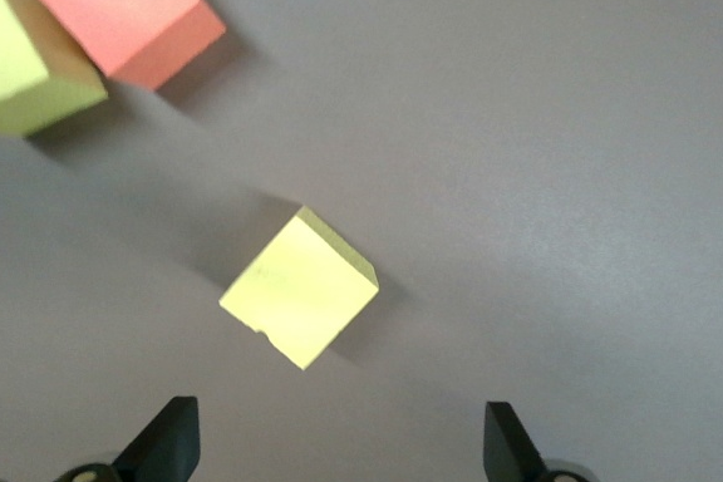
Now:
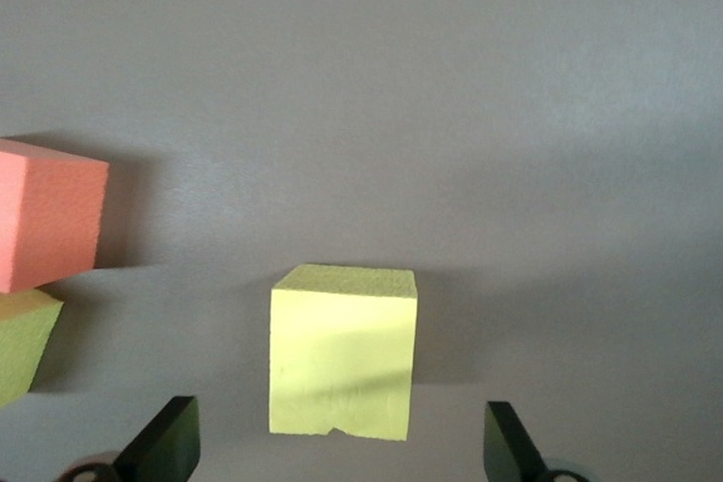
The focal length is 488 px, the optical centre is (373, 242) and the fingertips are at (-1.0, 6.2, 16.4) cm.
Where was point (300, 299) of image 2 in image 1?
[308, 234]
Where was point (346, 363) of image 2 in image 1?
[305, 296]
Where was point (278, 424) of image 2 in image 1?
[227, 302]
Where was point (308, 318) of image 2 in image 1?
[304, 249]
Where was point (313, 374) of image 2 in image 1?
[277, 288]
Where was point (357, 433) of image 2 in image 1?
[275, 344]
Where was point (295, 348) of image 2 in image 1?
[281, 263]
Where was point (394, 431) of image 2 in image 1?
[299, 358]
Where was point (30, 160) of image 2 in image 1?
[200, 1]
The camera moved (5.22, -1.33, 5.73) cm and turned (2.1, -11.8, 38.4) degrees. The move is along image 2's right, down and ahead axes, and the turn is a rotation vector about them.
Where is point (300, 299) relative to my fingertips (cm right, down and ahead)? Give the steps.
Same point in image 1: (308, 234)
Lens distortion: small
With the camera's turn undone = (308, 234) rotated by (-2.1, 11.8, -38.4) degrees = (416, 260)
Disparity in x = 416 − 300 = 116 px
Pixels from centre = 416 − 373 = 43 px
Depth = (focal length × move right − pixels from centre × move ahead) / disparity = (488 × 5.22 − 43 × 5.73) / 116 = (2547.36 − 246.39) / 116 = 2300.97 / 116 = 19.8 cm
Right of the camera = (x − centre x) × depth / focal length = (300 − 373) × 19.8 / 488 = -3.0 cm
Down from the camera = (y − centre y) × depth / focal length = (299 − 242) × 19.8 / 488 = 2.3 cm
From the fingertips = (right, down, depth) − fingertips = (-3.0, 2.3, 19.8) − (-1.0, 6.2, 16.4) = (-2.0, -3.9, 3.4) cm
Between the fingers? no
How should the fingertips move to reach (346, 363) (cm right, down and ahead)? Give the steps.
Same point in image 1: (305, 296)
Lens distortion: small
With the camera's turn undone = (305, 296) rotated by (-2.1, 11.8, -38.4) degrees = (453, 311)
Disparity in x = 453 − 346 = 107 px
Pixels from centre = 453 − 373 = 80 px
Depth = (focal length × move right − pixels from centre × move ahead) / disparity = (488 × 5.22 − 80 × 5.73) / 107 = (2547.36 − 458.4) / 107 = 2088.96 / 107 = 19.5 cm
Right of the camera = (x − centre x) × depth / focal length = (346 − 373) × 19.5 / 488 = -1.1 cm
Down from the camera = (y − centre y) × depth / focal length = (363 − 242) × 19.5 / 488 = 4.8 cm
From the fingertips = (right, down, depth) − fingertips = (-1.1, 4.8, 19.5) − (-1.0, 6.2, 16.4) = (-0.1, -1.4, 3.1) cm
Between the fingers? no
